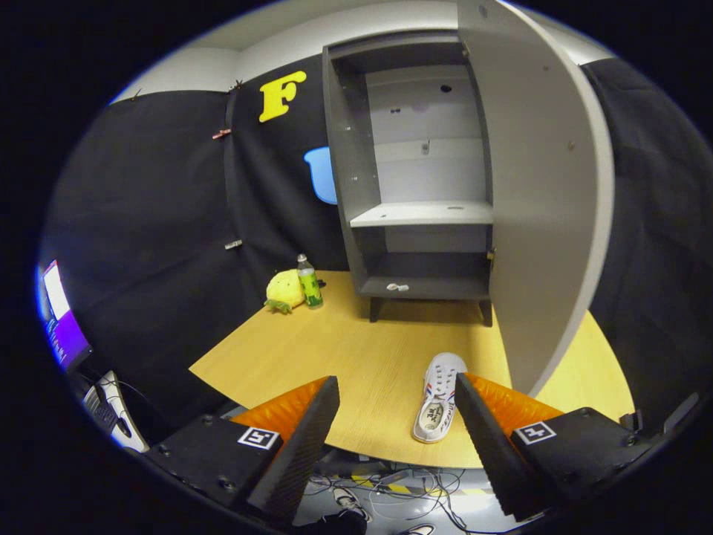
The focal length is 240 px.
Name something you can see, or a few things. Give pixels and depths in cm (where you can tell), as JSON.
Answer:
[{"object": "green-labelled bottle", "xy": [309, 281], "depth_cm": 78.0}, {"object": "light shelf", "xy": [423, 214], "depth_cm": 54.1}, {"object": "table", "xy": [331, 348], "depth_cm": 60.1}, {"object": "darker bottom shelf", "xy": [427, 285], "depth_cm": 60.1}, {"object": "grey shoe cabinet", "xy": [361, 163], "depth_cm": 63.1}, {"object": "screen", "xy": [61, 319]}]

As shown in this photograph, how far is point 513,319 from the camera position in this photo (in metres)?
0.314

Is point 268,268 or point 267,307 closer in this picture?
point 267,307

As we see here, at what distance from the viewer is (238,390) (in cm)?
49.8

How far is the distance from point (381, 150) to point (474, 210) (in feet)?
1.353

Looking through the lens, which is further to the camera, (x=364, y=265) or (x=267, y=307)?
(x=267, y=307)

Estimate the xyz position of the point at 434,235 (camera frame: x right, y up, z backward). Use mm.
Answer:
(268, 132, -814)

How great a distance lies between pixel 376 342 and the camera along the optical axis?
23.21 inches

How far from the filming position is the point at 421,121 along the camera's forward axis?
0.633 metres

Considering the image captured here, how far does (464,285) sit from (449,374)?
269mm

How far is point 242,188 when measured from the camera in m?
1.044

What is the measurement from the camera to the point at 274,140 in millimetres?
917

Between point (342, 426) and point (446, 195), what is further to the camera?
point (446, 195)

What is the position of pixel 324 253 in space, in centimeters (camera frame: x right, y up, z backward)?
(-14.6, 7.4, -108.1)

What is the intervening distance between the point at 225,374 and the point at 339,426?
39.2 cm

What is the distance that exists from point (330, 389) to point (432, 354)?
1.466 feet

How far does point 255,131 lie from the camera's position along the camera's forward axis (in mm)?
920

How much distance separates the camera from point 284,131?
34.95 inches
